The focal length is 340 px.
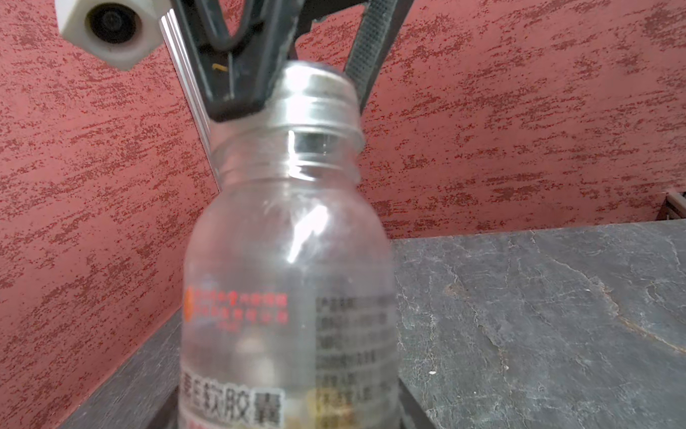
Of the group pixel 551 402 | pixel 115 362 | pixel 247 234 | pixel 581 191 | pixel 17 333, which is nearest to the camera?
pixel 247 234

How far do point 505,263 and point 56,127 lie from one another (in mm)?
651

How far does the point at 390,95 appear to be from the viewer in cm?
59.4

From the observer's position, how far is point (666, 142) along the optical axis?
0.53 meters

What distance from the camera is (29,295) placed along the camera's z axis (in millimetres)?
386

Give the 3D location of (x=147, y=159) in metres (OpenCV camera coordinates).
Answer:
(-0.359, -0.094, 0.572)

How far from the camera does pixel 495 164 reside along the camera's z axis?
59.4 cm

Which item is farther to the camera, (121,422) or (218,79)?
(121,422)

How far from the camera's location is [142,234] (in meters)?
0.55

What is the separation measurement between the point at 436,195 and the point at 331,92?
593 mm

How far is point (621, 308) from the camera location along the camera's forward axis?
0.39 meters

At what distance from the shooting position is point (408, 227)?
2.238 feet

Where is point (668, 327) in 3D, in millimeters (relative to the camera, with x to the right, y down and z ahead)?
(284, 93, 358)

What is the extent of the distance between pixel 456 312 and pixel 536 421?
0.14m

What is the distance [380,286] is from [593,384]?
0.34 meters

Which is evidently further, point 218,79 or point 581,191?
point 581,191

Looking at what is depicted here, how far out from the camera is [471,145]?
23.35 inches

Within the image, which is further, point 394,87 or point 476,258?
point 394,87

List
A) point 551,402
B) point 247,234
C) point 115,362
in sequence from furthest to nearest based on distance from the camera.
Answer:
point 115,362 > point 551,402 > point 247,234

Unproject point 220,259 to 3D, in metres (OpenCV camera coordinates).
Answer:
(-0.024, 0.008, 0.063)

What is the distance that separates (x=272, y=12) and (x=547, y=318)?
0.42 meters

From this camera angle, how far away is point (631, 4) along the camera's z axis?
47.6 cm

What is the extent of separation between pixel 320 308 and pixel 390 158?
1.948 ft
